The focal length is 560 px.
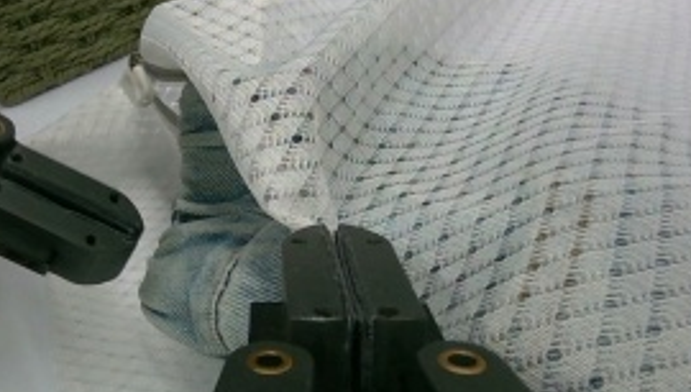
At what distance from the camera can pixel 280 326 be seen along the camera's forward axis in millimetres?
82

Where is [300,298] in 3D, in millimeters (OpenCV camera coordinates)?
(-7, 15, 82)

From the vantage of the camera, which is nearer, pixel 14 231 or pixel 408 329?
pixel 408 329

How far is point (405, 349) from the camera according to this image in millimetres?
78

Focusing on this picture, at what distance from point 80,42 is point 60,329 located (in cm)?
16.4

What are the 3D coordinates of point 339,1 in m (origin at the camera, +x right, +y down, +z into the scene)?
(-0.005, -0.113, 0.335)

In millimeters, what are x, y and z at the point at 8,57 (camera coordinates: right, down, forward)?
(-171, -71, 269)

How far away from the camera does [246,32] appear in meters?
0.183

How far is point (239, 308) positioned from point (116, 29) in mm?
235

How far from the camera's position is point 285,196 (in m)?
0.128

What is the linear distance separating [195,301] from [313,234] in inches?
1.66

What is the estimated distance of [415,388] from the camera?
0.069 meters

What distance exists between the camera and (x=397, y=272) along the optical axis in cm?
9.1

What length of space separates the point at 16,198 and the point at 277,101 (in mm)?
72

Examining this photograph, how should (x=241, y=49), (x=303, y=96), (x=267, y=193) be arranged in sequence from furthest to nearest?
(x=241, y=49) > (x=303, y=96) > (x=267, y=193)

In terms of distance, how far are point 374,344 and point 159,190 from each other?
0.174 m

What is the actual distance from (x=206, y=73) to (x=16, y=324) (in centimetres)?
12.9

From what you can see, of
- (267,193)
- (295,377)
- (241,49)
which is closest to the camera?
(295,377)

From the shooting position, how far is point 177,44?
0.561 feet

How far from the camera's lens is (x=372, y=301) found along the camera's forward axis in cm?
8.2

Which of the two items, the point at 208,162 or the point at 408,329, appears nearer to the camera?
the point at 408,329

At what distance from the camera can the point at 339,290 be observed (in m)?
0.085
